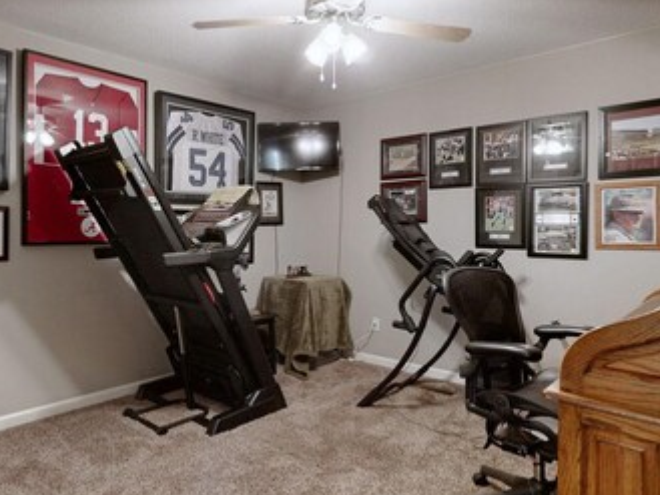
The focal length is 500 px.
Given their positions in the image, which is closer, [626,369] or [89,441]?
[626,369]

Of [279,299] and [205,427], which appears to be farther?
[279,299]

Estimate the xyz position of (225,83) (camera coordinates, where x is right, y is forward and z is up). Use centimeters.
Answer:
(-92, 415, 141)

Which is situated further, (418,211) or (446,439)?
(418,211)

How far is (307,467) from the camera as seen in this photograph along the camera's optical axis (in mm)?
2631

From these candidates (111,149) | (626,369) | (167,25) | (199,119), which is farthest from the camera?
(199,119)

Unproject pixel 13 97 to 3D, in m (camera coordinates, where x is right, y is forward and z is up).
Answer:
(-2.00, 2.90, 0.95)

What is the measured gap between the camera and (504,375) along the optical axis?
7.73 ft

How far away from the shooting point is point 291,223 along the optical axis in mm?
4936

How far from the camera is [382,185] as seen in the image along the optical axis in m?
4.55

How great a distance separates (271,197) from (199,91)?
121 centimetres

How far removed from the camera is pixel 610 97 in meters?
3.48

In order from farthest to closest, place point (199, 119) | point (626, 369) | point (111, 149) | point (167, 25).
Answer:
point (199, 119), point (167, 25), point (111, 149), point (626, 369)

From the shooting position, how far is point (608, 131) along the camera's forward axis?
137 inches

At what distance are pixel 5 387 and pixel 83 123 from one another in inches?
69.9

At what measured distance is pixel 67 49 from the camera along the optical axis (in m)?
3.15

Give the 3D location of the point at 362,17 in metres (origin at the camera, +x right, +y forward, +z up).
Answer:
(0.14, 2.47, 1.15)

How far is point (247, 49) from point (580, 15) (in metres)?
2.05

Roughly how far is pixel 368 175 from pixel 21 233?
2899 mm

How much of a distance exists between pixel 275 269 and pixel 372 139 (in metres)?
1.52

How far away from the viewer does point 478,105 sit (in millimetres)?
4005

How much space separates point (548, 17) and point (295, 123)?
2.23 metres

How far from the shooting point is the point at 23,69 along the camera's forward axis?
2.93 metres
